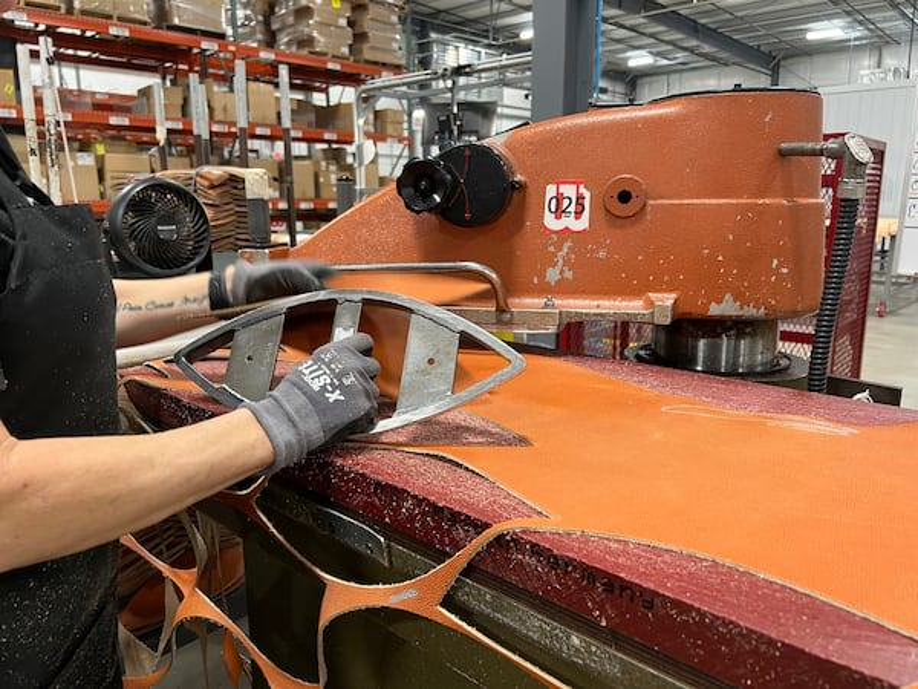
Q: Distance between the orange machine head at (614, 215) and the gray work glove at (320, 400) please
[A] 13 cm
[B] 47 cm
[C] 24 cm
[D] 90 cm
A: [B]
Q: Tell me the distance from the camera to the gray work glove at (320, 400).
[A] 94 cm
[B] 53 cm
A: [A]
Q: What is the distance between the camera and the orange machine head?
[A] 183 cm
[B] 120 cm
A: [B]
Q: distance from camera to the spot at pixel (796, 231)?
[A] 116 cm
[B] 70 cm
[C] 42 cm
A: [A]
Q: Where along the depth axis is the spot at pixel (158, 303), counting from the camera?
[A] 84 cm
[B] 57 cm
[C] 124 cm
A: [C]
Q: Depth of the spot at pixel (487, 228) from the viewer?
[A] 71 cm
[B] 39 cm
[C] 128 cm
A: [C]
